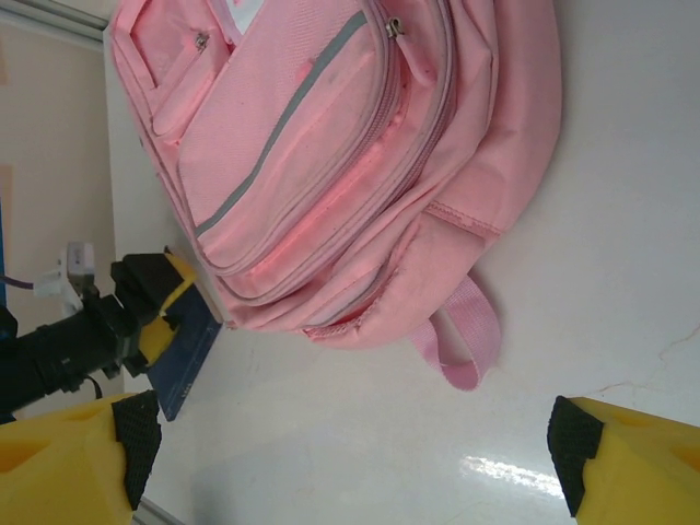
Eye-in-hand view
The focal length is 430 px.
The range from the camera to pixel (15, 272) is 60.3 cm.
From the viewpoint of this photo, pixel (610, 197) is 21.4 cm away.
Measured from the camera, pixel (529, 422) is 24.5 cm away.
From the lens, pixel (287, 213) is about 26.4 cm away.
Along the optical axis, pixel (107, 365) is offset behind pixel (113, 448) by 32.3 cm.
The z-distance from the camera to pixel (697, 287) is 19.3 cm.
